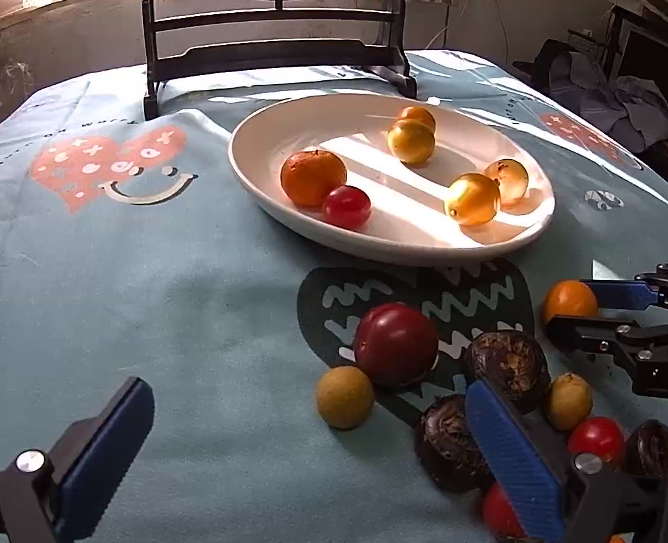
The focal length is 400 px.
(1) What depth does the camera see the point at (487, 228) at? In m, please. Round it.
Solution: roughly 0.27 m
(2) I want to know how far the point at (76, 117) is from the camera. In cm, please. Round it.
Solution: roughly 39 cm
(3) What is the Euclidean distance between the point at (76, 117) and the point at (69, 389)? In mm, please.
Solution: roughly 394 mm
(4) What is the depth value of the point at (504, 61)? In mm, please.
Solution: roughly 1204 mm
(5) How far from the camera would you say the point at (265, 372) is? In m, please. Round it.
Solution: roughly 0.18 m
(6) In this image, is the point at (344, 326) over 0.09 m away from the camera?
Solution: yes
